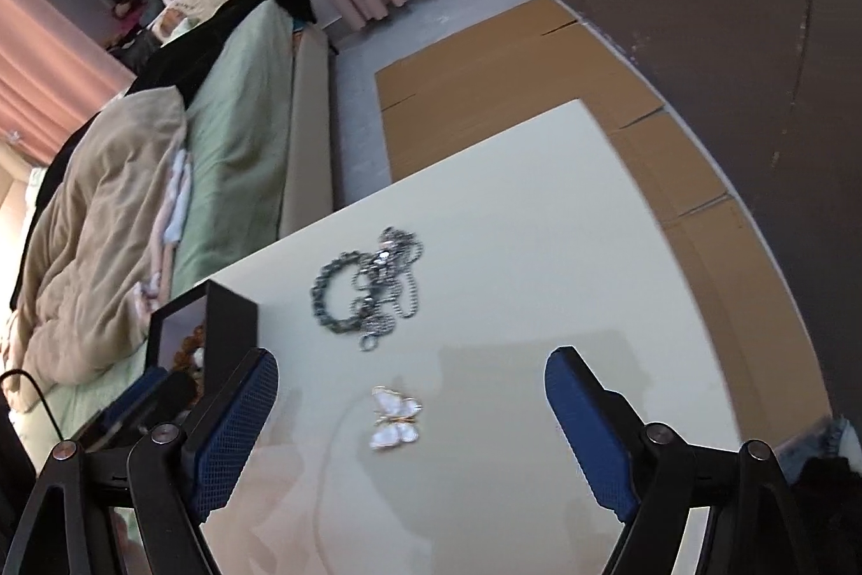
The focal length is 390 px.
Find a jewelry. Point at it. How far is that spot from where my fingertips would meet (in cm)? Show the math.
Where the fingertips would meet: pixel (412, 356), depth ≈ 12.9 cm
Jewelry: pixel (379, 277), depth ≈ 28.4 cm
Forward = object depth - fingertip depth = 28.4 - 12.9 = 15.5 cm
Right of the fingertips ≈ -2.2 cm
Down from the fingertips ≈ -1.6 cm
Total distance = √(forward² + right² + down²) = √(15.5² + (-2.2)² + (-1.6)²) = 15.7 cm
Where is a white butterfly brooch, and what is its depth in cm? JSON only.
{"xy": [397, 412], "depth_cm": 23.0}
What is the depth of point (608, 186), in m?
0.22
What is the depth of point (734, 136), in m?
0.48
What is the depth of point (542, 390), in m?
0.20
